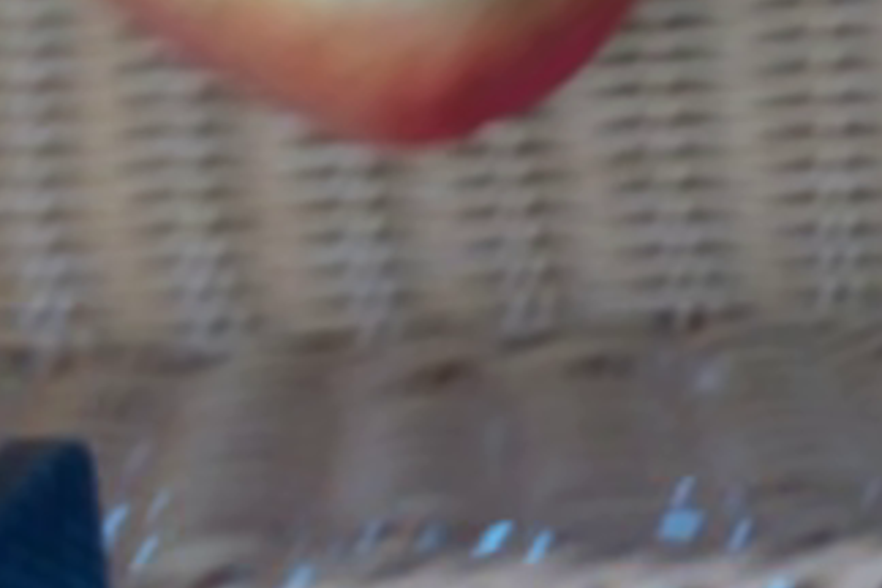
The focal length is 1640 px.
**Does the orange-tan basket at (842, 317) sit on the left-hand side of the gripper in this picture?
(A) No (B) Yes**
A

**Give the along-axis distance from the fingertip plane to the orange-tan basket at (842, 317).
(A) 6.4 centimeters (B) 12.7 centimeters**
B

